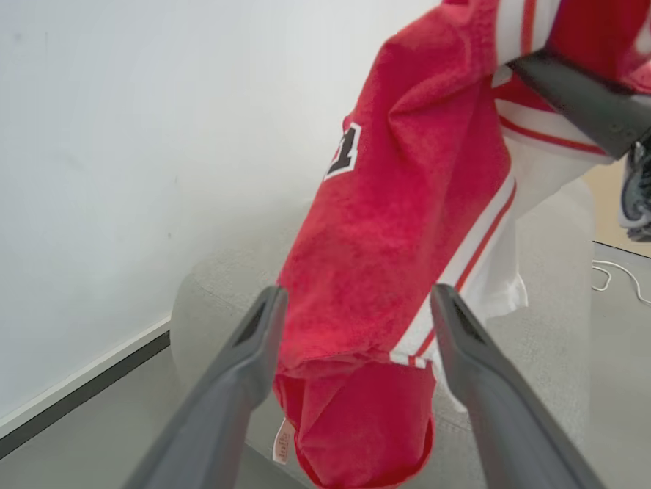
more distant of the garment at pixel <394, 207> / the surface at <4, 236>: the surface at <4, 236>
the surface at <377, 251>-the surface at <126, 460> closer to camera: the surface at <377, 251>
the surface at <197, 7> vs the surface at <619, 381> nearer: the surface at <197, 7>
